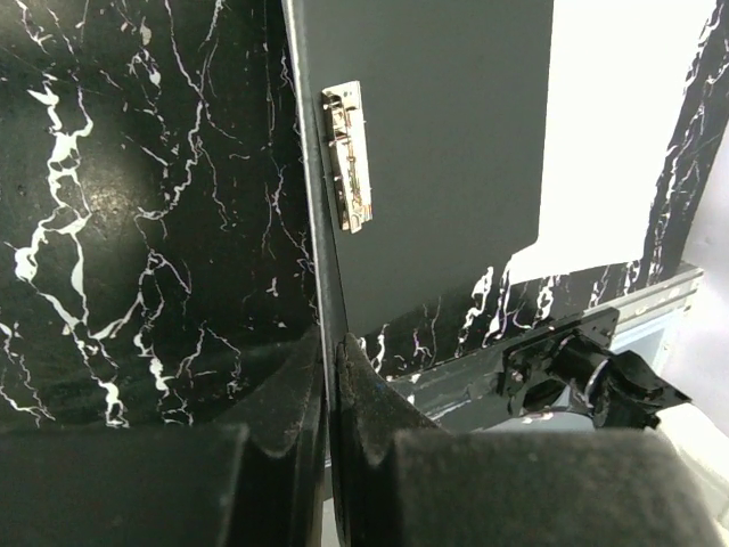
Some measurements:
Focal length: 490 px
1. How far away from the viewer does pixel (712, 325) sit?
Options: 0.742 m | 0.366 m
0.742 m
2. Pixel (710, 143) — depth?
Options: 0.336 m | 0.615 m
0.615 m
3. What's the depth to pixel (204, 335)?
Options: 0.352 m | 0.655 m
0.352 m
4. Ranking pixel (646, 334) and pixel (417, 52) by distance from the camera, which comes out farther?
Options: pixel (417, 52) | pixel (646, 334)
pixel (646, 334)
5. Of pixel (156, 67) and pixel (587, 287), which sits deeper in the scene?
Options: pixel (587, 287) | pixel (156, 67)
pixel (587, 287)
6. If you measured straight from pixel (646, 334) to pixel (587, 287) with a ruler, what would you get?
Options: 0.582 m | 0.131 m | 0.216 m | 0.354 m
0.216 m
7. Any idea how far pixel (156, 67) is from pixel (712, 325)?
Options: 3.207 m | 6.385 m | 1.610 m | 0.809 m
0.809 m
